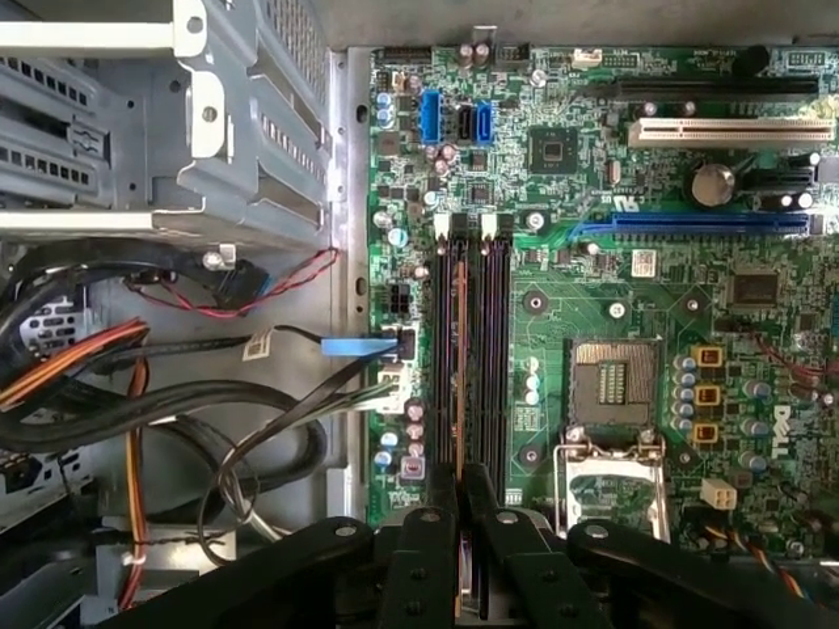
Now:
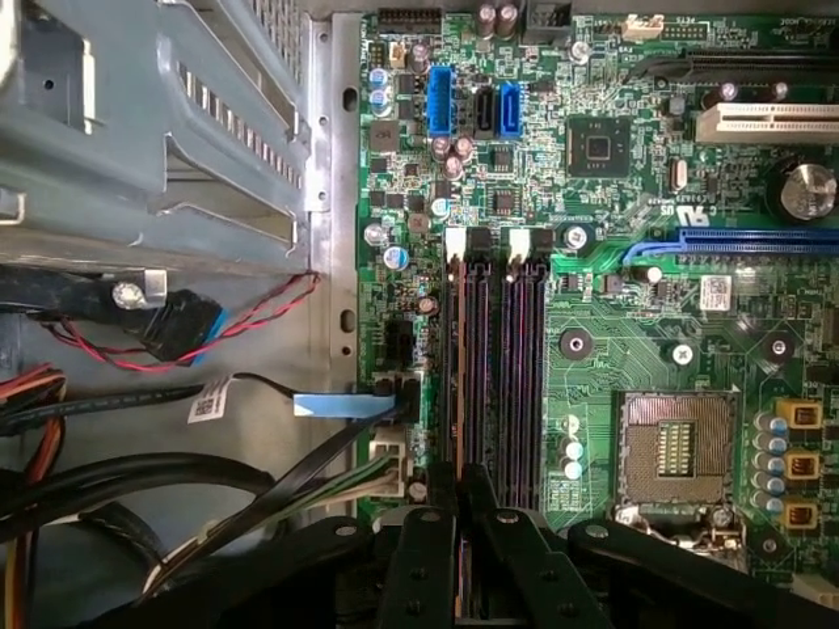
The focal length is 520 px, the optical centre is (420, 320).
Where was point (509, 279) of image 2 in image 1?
[483, 253]
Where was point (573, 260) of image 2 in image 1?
[533, 237]
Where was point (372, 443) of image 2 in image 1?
[380, 373]
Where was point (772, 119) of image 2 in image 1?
[681, 130]
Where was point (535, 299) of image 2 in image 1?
[503, 268]
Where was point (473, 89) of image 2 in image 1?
[456, 107]
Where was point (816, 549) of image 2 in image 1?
[720, 461]
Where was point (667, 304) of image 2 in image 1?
[606, 272]
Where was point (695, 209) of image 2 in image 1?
[628, 198]
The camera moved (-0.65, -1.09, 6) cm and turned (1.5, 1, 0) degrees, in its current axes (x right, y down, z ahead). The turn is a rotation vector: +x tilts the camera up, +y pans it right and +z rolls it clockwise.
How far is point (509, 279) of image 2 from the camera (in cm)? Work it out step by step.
Same point in image 1: (483, 253)
Lens distortion: small
Corrected for the turn = (483, 253) rotated by (-1.5, -1, 0) degrees = (474, 267)
Parallax in x = 474 - 509 = -35 px
Pixels from centre = 474 - 420 = 54 px
Depth = (focal length * move right - pixels from centre * move ahead) / parallax = (520 * (-0.65) - 54 * 6) / (-35) = (-338 - 324) / (-35) = -662 / (-35) = 18.9 cm
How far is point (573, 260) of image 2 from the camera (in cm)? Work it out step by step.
Same point in image 1: (533, 237)
Lens distortion: small
Corrected for the turn = (533, 237) rotated by (-1.5, -1, 0) degrees = (523, 251)
Parallax in x = 523 - 573 = -50 px
Pixels from centre = 523 - 420 = 103 px
Depth = (focal length * move right - pixels from centre * move ahead) / parallax = (520 * (-0.65) - 103 * 6) / (-50) = (-338 - 618) / (-50) = -956 / (-50) = 19.1 cm
